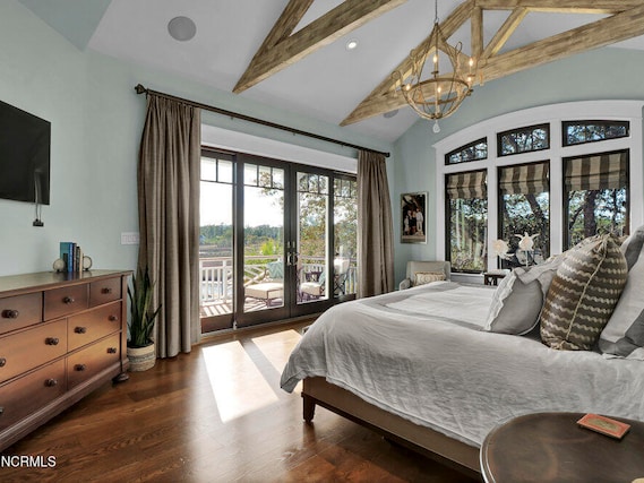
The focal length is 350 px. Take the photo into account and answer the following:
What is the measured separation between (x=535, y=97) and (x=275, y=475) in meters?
5.14

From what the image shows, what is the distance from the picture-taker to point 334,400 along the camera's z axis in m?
2.02

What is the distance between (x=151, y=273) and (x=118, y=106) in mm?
1563

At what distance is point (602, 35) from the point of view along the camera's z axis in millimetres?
3256

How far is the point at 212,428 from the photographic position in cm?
209

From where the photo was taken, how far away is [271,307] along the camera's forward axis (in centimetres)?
459

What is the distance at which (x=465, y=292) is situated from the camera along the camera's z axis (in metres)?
2.75

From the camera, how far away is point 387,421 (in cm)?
177

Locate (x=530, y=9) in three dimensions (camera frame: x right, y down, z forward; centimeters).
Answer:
(214, -239, 365)

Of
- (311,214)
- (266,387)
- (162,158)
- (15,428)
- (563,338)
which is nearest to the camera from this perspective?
(563,338)

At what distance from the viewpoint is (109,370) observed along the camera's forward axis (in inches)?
100

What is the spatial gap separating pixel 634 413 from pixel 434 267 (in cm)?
405

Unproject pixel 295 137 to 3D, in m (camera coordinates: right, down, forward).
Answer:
(-0.35, -1.39, 4.67)

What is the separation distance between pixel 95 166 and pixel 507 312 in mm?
3371

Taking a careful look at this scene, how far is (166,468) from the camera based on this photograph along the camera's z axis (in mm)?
1709

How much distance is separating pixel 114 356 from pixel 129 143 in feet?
6.34

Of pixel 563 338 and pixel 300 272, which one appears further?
pixel 300 272

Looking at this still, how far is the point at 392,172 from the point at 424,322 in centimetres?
462

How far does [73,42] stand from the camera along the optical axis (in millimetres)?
2867

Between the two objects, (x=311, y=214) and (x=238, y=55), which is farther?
(x=311, y=214)

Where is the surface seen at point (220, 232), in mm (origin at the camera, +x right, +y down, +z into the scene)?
(-1186, -106, 4064)

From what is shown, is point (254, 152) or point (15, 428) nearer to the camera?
point (15, 428)

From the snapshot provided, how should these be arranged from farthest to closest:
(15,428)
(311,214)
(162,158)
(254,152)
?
(311,214), (254,152), (162,158), (15,428)
